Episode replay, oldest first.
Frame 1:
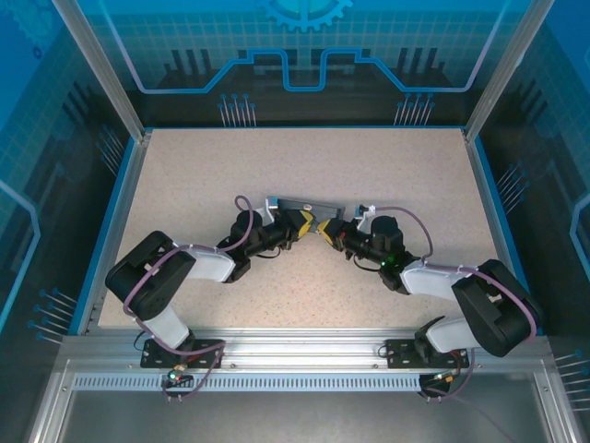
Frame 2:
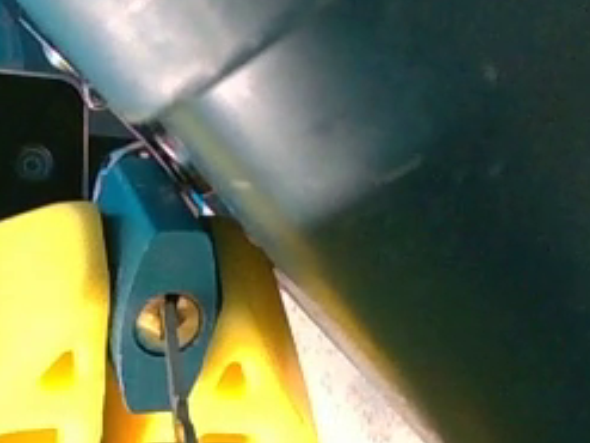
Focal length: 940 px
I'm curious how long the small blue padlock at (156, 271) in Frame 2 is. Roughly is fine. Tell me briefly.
3 cm, roughly.
